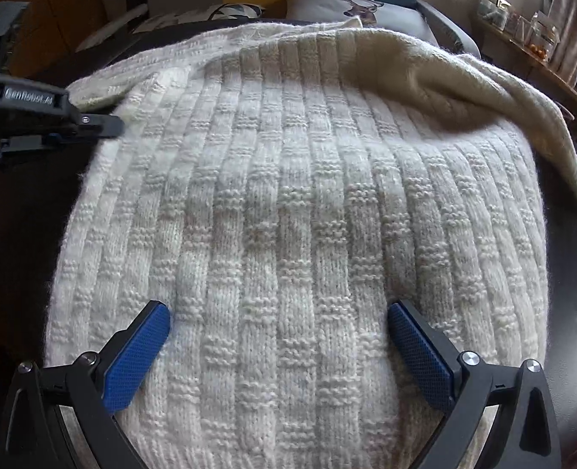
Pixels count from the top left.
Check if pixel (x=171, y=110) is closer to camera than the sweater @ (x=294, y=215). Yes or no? no
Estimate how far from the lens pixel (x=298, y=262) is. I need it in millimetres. In camera coordinates, pixel (x=298, y=262) has a depth of 121 mm.
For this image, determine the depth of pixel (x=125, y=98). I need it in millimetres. Measured from the camera, pixel (x=125, y=98) is 177 mm away.
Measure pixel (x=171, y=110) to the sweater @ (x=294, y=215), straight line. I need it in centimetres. Going straight from pixel (x=171, y=110) to the sweater @ (x=294, y=215) covers 13.6 cm.
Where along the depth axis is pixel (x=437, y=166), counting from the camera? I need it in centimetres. The camera is separated from pixel (x=437, y=166) by 13.1 cm.
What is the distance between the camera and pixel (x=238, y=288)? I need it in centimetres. The camera sees pixel (x=238, y=288) at a depth of 11.6 cm.
